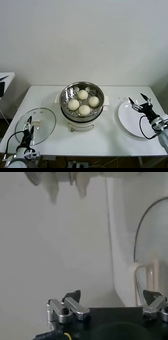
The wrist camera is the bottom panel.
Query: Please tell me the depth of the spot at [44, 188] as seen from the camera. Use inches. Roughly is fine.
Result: 11in, roughly.
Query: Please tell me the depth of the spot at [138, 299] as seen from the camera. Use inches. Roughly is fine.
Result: 16in, roughly.
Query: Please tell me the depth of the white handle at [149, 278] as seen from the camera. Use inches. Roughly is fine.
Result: 13in, roughly.
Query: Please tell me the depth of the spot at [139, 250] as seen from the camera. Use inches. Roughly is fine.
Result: 14in, roughly.
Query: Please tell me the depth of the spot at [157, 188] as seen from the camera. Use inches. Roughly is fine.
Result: 10in, roughly.
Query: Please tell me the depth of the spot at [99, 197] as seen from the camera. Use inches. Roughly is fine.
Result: 24in, roughly.
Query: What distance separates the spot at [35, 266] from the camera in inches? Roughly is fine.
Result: About 26in from the camera.
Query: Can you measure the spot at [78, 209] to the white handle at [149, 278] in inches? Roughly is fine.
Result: My estimate is 16in.
